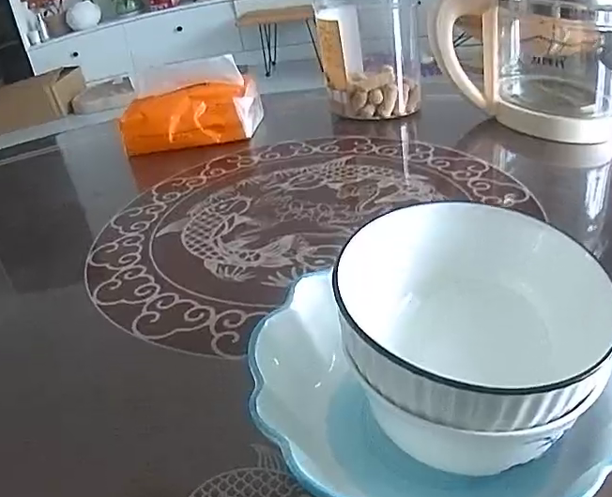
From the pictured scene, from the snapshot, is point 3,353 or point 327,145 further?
point 327,145

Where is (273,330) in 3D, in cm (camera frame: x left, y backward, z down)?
(1.5, -26.3, 3.8)

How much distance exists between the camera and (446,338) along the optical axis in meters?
0.24

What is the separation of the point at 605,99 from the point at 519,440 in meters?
0.49

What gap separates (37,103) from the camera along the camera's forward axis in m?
2.69

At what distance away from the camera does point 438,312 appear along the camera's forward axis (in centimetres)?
24.4

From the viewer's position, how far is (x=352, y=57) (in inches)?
23.31

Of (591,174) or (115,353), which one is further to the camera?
(591,174)

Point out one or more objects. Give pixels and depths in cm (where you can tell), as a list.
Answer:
- pale blue scalloped plate [306,354]: 27.3 cm
- glass kettle [550,45]
- orange tissue pack [193,115]: 60.1 cm

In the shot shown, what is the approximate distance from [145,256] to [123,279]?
3.1 cm

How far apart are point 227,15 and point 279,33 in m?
0.27

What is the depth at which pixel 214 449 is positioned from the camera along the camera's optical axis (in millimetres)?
268

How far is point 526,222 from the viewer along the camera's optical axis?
245 mm

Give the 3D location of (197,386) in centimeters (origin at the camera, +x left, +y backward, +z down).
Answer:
(6.0, -30.7, 7.5)

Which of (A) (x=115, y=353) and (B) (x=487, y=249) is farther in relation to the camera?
(A) (x=115, y=353)

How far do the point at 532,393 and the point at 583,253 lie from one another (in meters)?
0.09

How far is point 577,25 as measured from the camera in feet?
1.62

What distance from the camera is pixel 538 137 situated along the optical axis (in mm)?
561
